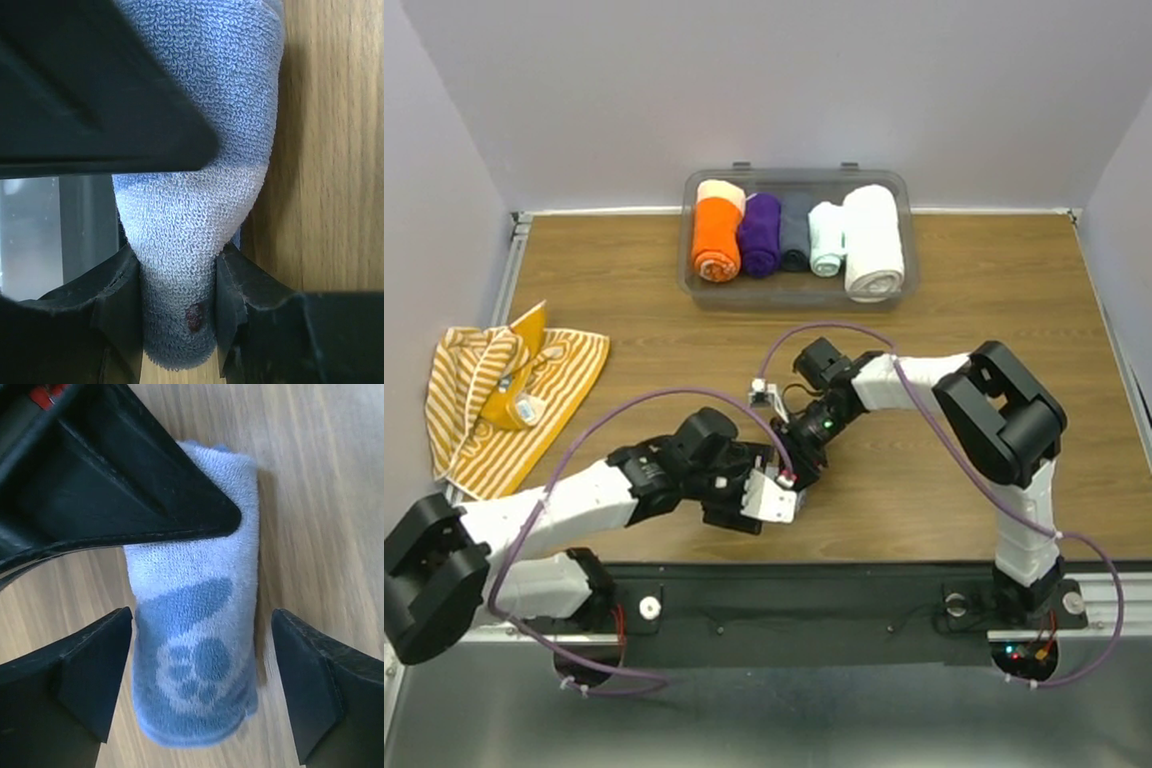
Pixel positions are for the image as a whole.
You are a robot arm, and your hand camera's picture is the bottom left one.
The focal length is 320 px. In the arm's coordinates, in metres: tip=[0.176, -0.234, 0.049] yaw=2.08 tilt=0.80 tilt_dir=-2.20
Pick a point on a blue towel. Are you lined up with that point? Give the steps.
Blue towel: at (195, 648)
Going straight down, the gripper lands at: (201, 613)
Error right in the image ~ 0.004 m
Error up in the image ~ -0.011 m
Image right, in the arm's axes = (cos(yaw), sin(yaw)) = (cos(2.08), sin(2.08)) = (-0.487, 0.873)
Image up, in the arm's axes = (-sin(yaw), cos(yaw)) = (-0.873, -0.487)
Move = error right * image right + error up * image up = 0.004 * (-0.487, 0.873) + (-0.011) * (-0.873, -0.487) = (0.008, 0.009) m
New position = tip + move = (0.176, -0.234) + (0.008, 0.009) = (0.184, -0.225) m
Distance to move = sqrt(0.008**2 + 0.009**2) = 0.012 m
Lined up (within 0.02 m)? 0.012 < 0.02, so yes
